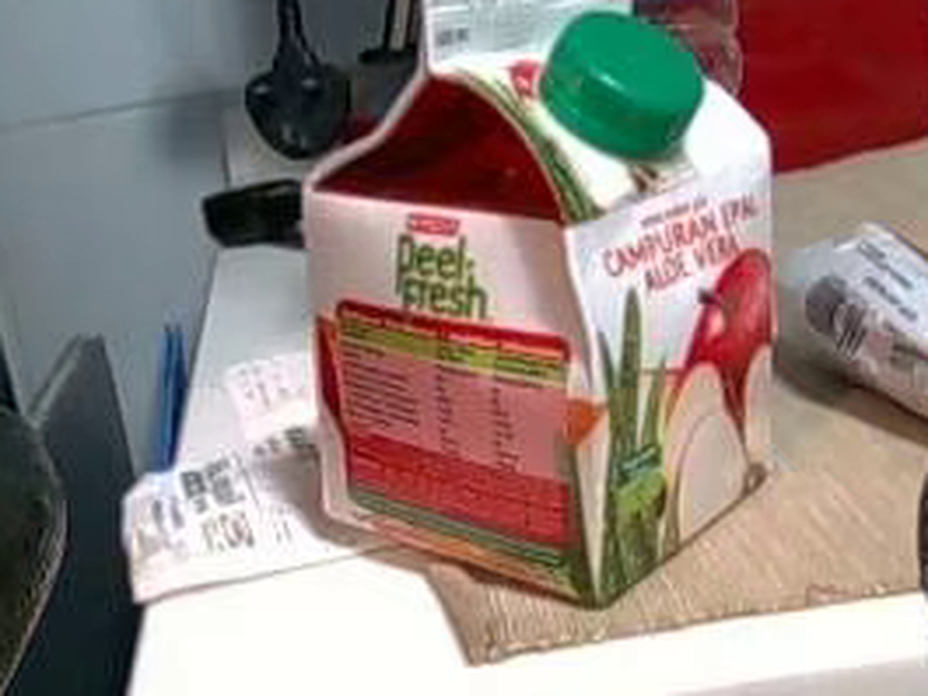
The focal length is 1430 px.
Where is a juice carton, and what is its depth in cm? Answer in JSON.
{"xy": [541, 246], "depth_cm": 23.0}
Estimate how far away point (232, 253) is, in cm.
60.5
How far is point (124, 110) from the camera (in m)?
0.762
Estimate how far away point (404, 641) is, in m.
0.252
